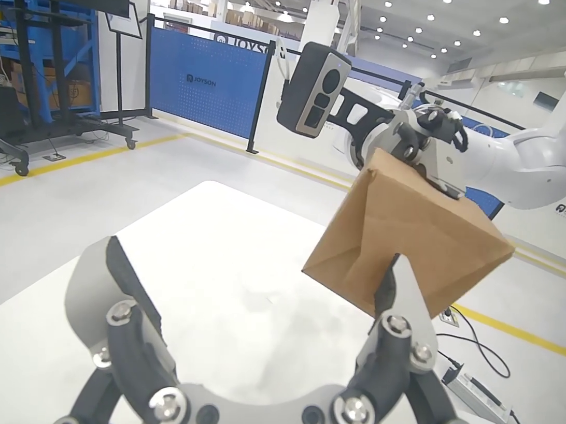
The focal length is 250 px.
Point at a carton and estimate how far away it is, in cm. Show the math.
Location: (413, 236)
Edge pixels: (338, 208), (471, 288)
Size in the image = √((471 − 338)² + (288 − 208)²) = 155 px
Real size ≈ 7.9 cm
Distance = focal length × real size ÷ size in the image = 250 × 7.9 ÷ 155 = 12.7 cm
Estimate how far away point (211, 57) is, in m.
2.742
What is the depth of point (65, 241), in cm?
119.4
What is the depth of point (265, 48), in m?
2.597
